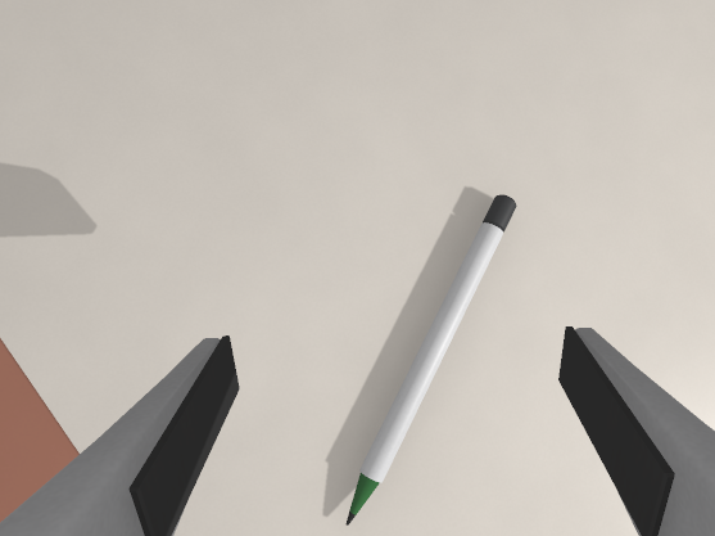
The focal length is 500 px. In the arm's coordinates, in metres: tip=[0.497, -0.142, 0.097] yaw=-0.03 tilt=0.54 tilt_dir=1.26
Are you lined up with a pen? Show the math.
Pen: pixel (431, 351)
Where the gripper would land: (366, 351)
Offset right in the image ≈ 0.020 m
Offset up in the image ≈ -0.001 m
Image right, in the arm's axes = (cos(yaw), sin(yaw)) = (cos(-0.03), sin(-0.03)) = (1.000, -0.030)
Image up, in the arm's axes = (-sin(yaw), cos(yaw)) = (0.030, 1.000)
Move = offset right * image right + offset up * image up = 0.020 * (1.000, -0.030) + (-0.001) * (0.030, 1.000) = (0.020, -0.002) m
Target = tip + move = (0.497, -0.142) + (0.020, -0.002) = (0.517, -0.144) m
Distance to move = sqrt(0.020^2 + (-0.002)^2) = 0.02010 m
Lined up (within 0.02 m)? 0.02010 >= 0.02, so no
